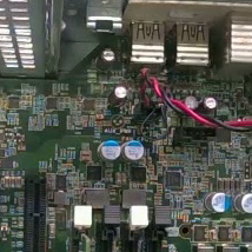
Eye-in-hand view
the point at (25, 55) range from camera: 17.1 centimetres
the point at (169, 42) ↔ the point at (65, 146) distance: 6.0 centimetres
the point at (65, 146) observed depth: 19.6 centimetres
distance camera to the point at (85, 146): 19.7 centimetres
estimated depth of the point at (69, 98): 20.0 centimetres
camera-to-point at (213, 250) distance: 19.7 centimetres
